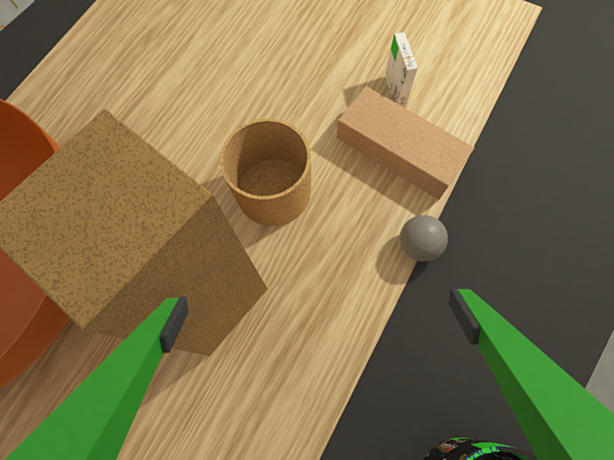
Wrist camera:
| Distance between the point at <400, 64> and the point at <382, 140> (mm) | 71 mm |
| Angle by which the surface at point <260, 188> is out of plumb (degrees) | 90 deg |
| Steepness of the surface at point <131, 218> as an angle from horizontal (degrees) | 0 deg |
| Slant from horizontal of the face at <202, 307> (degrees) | 90 deg |
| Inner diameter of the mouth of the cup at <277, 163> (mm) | 66 mm |
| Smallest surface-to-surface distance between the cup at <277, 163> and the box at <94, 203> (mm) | 37 mm |
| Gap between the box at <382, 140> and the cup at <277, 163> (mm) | 45 mm |
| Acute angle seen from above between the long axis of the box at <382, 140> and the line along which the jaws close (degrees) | 37 deg |
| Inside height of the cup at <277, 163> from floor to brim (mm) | 62 mm |
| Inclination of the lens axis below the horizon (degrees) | 71 deg |
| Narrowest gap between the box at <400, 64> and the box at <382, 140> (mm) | 15 mm |
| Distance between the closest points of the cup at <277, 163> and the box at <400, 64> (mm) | 111 mm |
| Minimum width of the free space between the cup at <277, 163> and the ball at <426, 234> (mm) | 85 mm |
